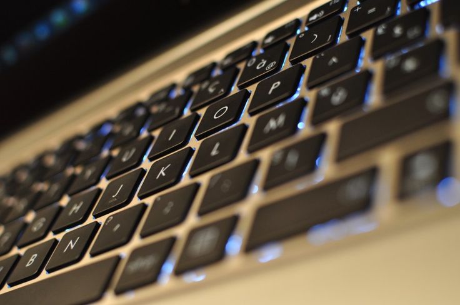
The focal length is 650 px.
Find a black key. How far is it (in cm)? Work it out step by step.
Position in the image: (312, 209)
Opposite edges: (249, 234), (373, 182)
Size in pixels = √((373 − 249)² + (234 − 182)²) = 134 px
Physical size ≈ 2.8 cm
Distance from the camera = focal length × physical size / size in pixels = 650 × 2.8 / 134 = 13.6 cm
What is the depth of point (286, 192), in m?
0.146
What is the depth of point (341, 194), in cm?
13.3
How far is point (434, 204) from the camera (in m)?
0.122
